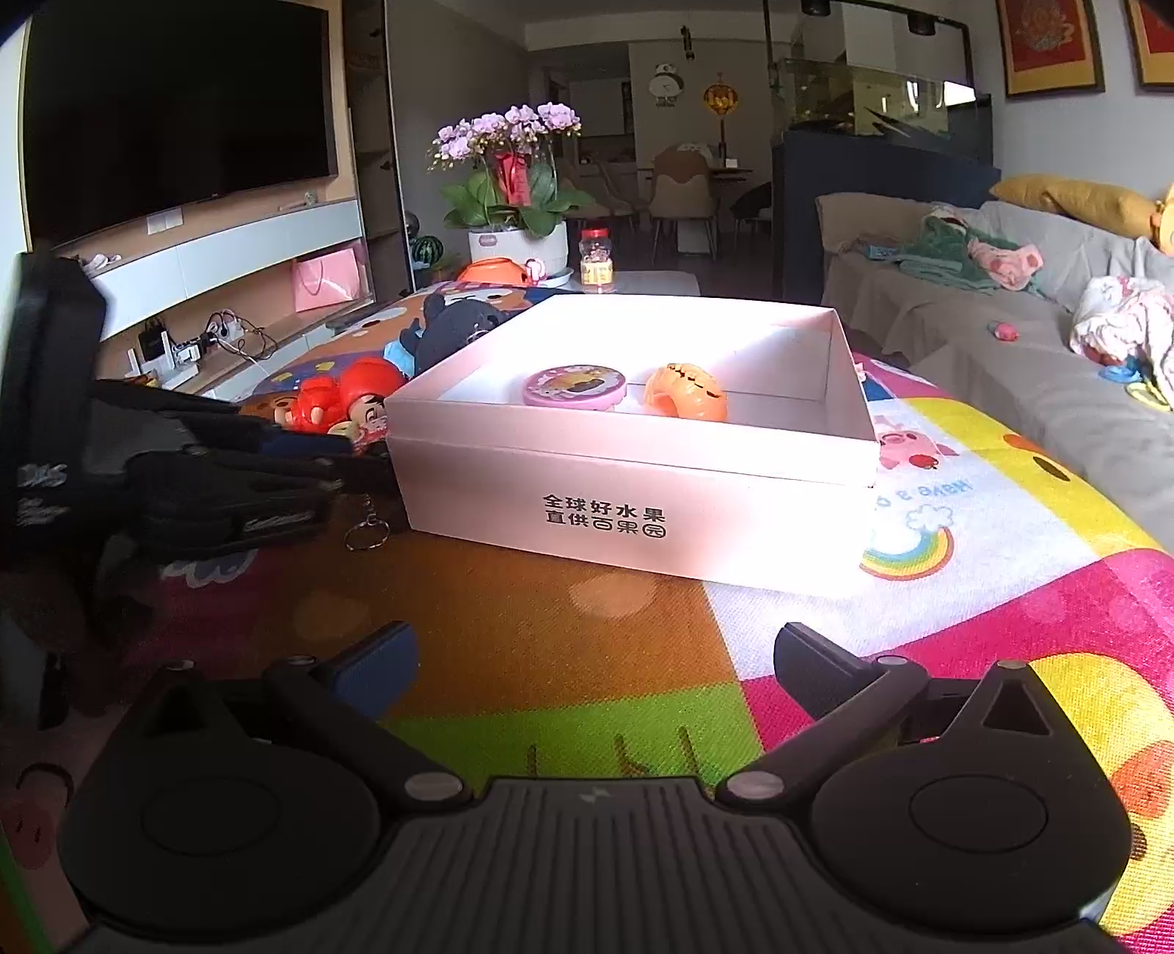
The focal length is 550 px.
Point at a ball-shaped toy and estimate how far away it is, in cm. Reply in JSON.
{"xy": [687, 393], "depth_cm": 31.8}
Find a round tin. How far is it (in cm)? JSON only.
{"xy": [573, 387], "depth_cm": 27.6}
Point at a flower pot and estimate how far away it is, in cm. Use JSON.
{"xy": [518, 243], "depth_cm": 119.2}
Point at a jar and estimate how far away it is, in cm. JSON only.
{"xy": [599, 259], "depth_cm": 126.8}
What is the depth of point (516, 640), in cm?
19.4
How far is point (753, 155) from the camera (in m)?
3.820
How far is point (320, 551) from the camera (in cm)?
24.5
